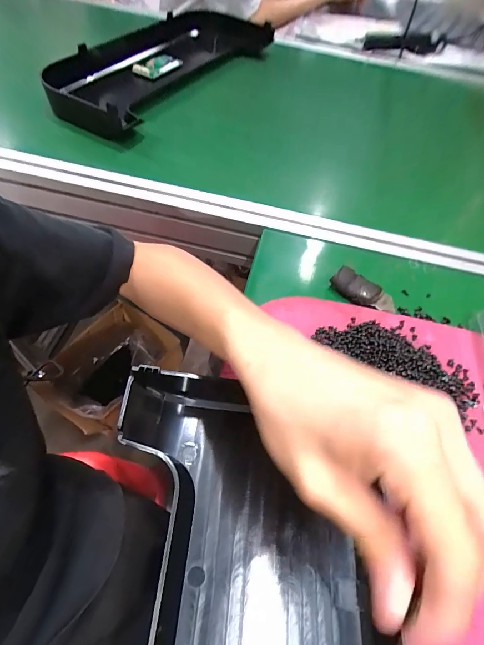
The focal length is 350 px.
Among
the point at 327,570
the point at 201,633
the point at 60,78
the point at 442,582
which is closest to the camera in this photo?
the point at 442,582

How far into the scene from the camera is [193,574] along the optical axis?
0.742 feet

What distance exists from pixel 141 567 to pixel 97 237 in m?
0.376

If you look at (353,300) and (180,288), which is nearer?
(180,288)

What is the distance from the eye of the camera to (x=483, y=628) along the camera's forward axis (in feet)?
0.745

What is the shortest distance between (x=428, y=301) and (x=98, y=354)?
87.9 centimetres

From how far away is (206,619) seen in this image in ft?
0.701

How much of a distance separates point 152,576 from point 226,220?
1.422ft

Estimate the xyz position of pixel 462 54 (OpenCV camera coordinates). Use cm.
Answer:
(49.7, -60.5, 78.1)

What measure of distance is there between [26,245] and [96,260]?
0.161 ft

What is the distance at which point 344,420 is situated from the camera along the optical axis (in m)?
0.133

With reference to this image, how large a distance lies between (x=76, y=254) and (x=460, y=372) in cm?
36.0

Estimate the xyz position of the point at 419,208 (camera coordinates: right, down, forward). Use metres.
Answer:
(0.644, -0.413, 1.253)

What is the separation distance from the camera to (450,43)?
73.9 cm

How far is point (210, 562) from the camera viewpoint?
0.231 m

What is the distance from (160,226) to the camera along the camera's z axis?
0.492 meters

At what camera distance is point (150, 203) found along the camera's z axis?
0.460 meters

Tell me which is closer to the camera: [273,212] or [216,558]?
[216,558]

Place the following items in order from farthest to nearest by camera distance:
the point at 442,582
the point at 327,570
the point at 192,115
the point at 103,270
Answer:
the point at 192,115 > the point at 103,270 > the point at 327,570 > the point at 442,582

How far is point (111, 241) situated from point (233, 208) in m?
0.193

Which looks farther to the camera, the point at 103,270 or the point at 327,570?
the point at 103,270

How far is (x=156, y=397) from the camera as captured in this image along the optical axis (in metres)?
0.282

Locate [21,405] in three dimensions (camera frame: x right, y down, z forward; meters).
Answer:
(-0.196, 0.074, 0.307)
